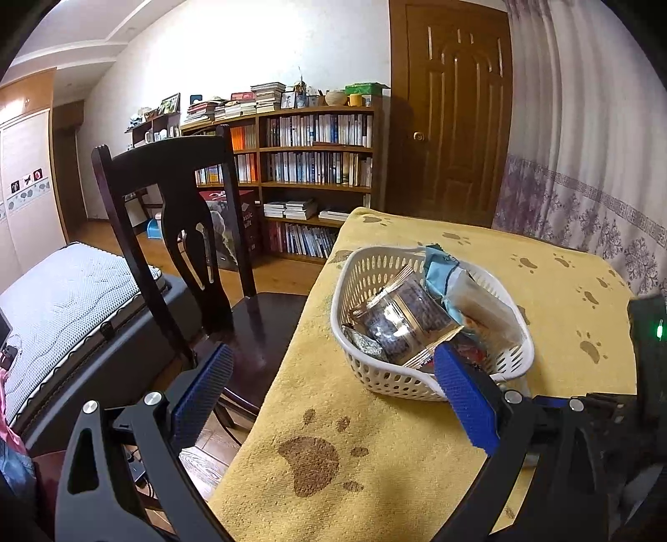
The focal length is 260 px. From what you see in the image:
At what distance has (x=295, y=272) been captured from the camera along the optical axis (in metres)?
1.819

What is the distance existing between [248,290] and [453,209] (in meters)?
1.480

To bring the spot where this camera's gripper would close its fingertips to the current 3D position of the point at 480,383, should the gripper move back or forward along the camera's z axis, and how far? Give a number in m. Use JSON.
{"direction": "back", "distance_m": 0.056}

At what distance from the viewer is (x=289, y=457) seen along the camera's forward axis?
0.136 metres

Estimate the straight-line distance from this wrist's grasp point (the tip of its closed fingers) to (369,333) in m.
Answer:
0.066

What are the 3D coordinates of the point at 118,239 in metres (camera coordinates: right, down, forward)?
(-0.426, -0.068, 0.379)

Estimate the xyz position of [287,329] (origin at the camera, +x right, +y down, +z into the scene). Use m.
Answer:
(-0.121, 0.155, 0.694)

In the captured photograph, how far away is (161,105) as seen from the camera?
1.821 meters

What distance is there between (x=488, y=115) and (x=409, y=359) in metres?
1.813

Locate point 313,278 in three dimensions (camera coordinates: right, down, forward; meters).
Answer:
(-0.120, 0.037, 1.753)

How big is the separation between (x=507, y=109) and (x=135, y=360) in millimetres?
2485

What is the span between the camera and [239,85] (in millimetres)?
1577

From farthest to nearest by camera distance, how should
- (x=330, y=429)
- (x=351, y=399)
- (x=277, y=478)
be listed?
1. (x=351, y=399)
2. (x=330, y=429)
3. (x=277, y=478)

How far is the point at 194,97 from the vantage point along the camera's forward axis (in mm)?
1606

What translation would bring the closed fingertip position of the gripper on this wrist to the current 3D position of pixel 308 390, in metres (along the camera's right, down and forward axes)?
(-0.017, 0.057, 0.056)

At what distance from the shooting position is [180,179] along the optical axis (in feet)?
1.649

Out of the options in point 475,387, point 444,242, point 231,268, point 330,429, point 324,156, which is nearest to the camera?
point 475,387

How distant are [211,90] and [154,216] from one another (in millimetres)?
1674

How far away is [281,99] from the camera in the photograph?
1.419m

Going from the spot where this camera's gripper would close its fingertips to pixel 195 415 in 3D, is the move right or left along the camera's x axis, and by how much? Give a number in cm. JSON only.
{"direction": "left", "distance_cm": 4.6}

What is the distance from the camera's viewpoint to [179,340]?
1.720 ft

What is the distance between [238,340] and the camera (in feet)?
2.115

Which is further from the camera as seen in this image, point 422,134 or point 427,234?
point 422,134

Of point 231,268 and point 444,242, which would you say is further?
point 231,268

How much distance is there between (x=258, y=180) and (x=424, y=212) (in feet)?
3.975

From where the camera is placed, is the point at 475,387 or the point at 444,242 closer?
the point at 475,387

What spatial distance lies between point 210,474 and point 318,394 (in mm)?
837
